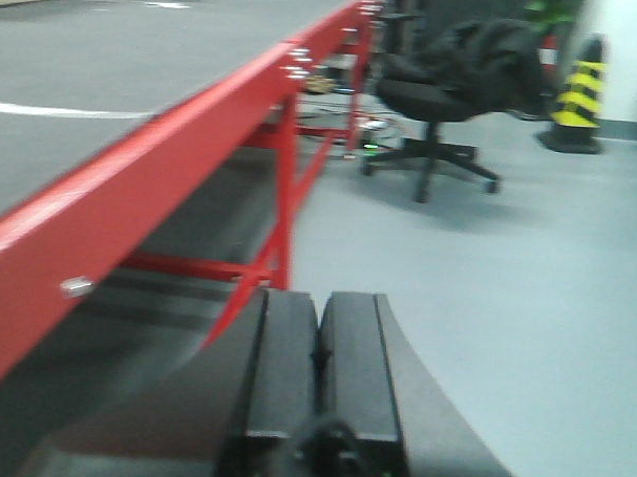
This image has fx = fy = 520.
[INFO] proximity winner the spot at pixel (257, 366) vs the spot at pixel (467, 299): the spot at pixel (257, 366)
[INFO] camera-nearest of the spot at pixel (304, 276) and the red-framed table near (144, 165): the red-framed table near (144, 165)
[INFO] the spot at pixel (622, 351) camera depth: 4.4 feet
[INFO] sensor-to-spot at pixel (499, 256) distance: 5.6 feet
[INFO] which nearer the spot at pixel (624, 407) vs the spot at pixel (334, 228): the spot at pixel (624, 407)
